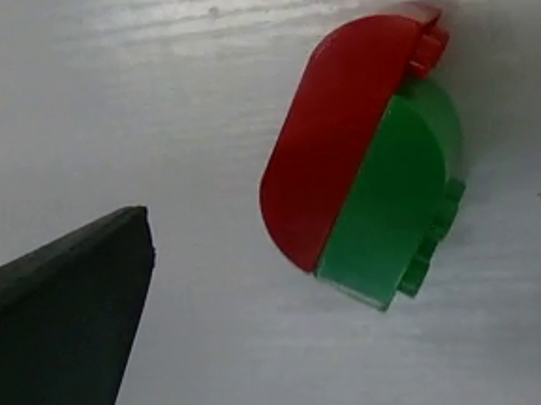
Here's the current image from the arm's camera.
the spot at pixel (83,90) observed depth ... 0.213 m.
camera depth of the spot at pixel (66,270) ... 0.118 m.
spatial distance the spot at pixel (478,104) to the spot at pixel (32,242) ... 0.140 m.
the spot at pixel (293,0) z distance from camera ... 0.183 m.
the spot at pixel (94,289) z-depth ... 0.129 m.
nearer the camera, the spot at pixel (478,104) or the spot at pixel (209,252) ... The spot at pixel (478,104).
